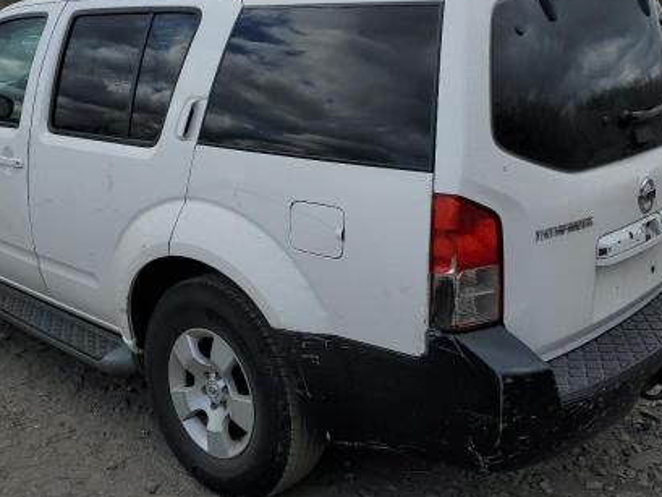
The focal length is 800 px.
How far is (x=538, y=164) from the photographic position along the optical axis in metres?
2.33

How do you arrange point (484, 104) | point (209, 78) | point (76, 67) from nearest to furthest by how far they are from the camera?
point (484, 104)
point (209, 78)
point (76, 67)

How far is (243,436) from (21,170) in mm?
1590

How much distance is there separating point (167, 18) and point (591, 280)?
1749 mm

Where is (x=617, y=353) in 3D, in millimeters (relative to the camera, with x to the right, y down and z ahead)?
(910, 333, 2634)

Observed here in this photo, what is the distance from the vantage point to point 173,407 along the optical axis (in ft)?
9.78

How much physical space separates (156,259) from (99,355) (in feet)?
1.95

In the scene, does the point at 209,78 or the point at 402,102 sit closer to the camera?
the point at 402,102

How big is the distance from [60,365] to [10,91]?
1.38m

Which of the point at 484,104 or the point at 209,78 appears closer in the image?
the point at 484,104

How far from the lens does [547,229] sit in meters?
2.33

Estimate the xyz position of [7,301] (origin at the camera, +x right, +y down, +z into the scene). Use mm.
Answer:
(-1547, 256, 3759)

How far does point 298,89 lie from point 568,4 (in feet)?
2.96

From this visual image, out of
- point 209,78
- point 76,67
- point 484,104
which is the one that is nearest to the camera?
point 484,104

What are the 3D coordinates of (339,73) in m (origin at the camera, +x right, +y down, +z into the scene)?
(0.02, -0.53, 2.42)

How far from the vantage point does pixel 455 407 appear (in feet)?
7.40

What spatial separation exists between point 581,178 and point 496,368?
67cm

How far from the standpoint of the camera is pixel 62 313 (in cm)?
356

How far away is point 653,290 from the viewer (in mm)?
2999

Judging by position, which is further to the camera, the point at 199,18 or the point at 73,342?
the point at 73,342

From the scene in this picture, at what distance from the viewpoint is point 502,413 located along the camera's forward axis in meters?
2.20

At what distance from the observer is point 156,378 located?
303 centimetres

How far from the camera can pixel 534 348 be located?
2.40 m
